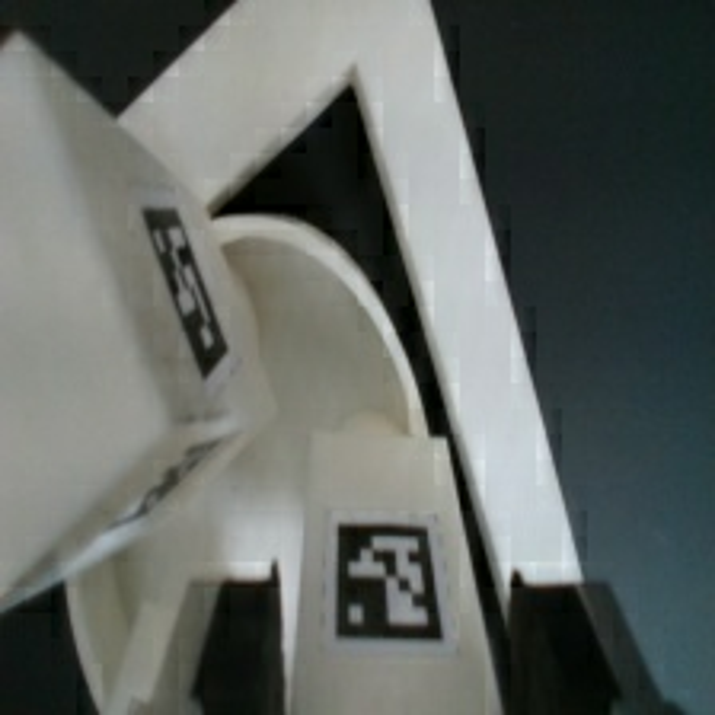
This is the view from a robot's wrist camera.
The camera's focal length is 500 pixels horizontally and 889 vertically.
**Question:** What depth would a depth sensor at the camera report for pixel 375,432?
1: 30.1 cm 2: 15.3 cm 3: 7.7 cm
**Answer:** 2: 15.3 cm

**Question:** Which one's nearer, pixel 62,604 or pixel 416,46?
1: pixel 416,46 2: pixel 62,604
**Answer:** 1: pixel 416,46

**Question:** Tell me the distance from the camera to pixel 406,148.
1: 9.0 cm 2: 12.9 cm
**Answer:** 2: 12.9 cm

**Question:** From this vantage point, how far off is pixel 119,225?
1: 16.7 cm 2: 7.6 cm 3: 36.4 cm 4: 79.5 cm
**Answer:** 2: 7.6 cm

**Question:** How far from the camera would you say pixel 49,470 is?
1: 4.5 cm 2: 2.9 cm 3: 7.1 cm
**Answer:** 3: 7.1 cm

